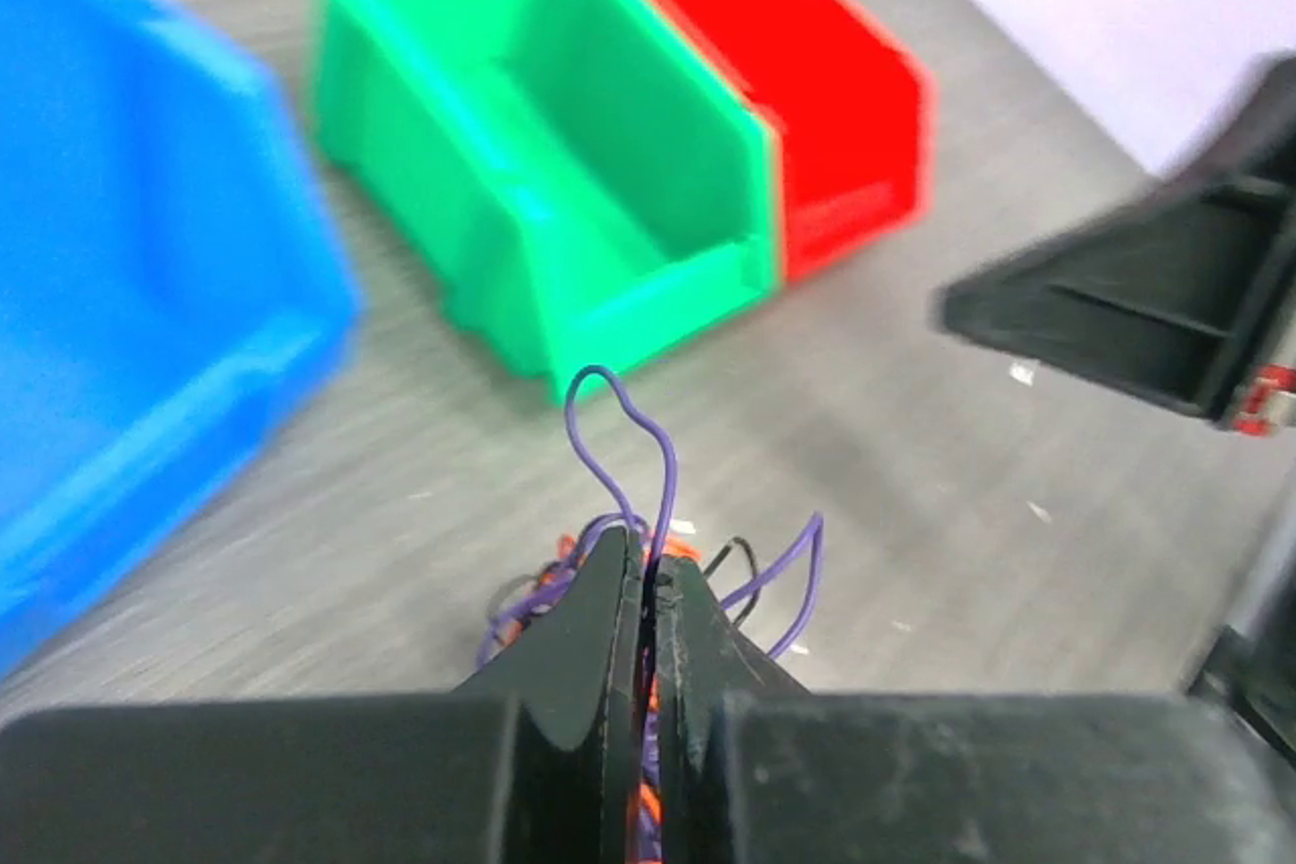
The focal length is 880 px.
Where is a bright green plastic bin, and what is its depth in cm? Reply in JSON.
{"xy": [528, 116], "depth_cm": 40.3}
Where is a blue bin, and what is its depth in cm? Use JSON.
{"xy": [86, 299], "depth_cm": 28.0}
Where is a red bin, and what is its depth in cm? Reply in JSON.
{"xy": [816, 65], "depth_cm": 43.7}
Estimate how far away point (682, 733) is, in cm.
7.2
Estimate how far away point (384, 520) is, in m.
0.286
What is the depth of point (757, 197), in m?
0.344
